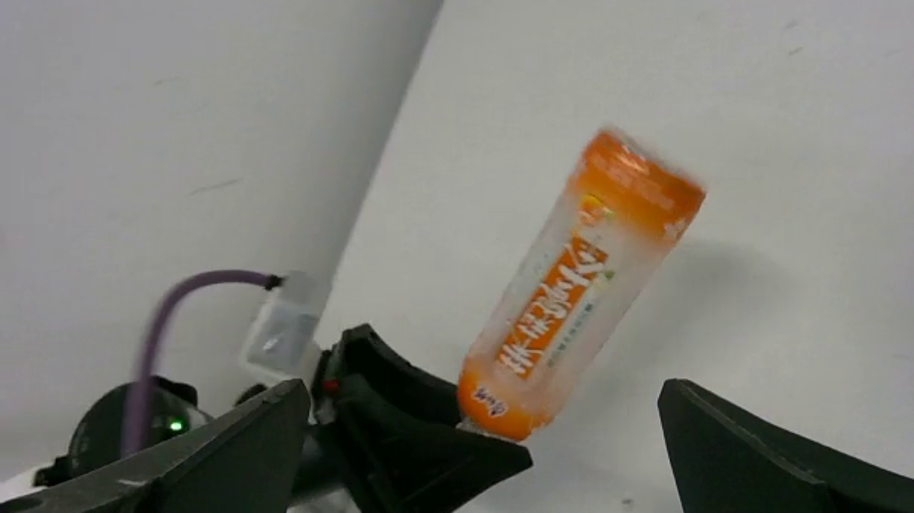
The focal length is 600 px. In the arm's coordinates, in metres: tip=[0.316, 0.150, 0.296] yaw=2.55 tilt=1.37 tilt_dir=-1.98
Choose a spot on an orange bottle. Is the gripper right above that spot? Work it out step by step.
Orange bottle: at (528, 332)
Going straight down, the gripper lands at: (828, 505)
Offset right in the picture ≈ -0.053 m
Offset up in the picture ≈ 0.059 m
Picture right, in the arm's axes = (cos(yaw), sin(yaw)) = (cos(2.55), sin(2.55)) = (-0.830, 0.558)
Picture up, in the arm's axes = (-sin(yaw), cos(yaw)) = (-0.558, -0.830)
Move = offset right · picture right + offset up · picture up = -0.053 · (-0.830, 0.558) + 0.059 · (-0.558, -0.830) = (0.011, -0.079) m
Goal = tip + move = (0.316, 0.150) + (0.011, -0.079) = (0.327, 0.071) m
Length of the move = √(0.011² + (-0.079)²) = 0.080 m
Lined up (within 0.02 m)? 0.080 ≥ 0.02, so no
